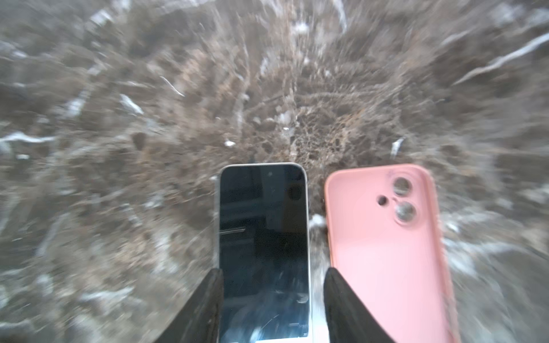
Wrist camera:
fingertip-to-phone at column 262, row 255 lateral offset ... 0.3 inches left
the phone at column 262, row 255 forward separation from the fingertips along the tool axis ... 1.6 inches
